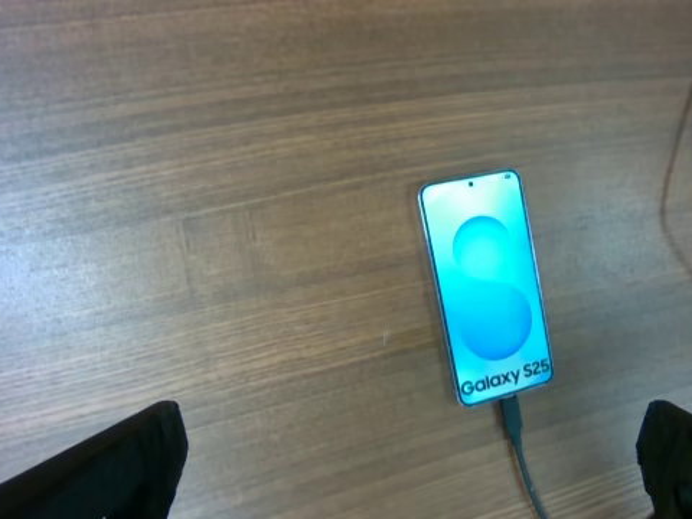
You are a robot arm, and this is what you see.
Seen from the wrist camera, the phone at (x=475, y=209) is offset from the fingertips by 3.8 cm right.
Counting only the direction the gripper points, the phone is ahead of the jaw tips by 21.3 cm.
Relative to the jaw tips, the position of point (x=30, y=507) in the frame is lower.
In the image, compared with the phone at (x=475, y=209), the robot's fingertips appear lower.
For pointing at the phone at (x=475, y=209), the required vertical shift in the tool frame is down.
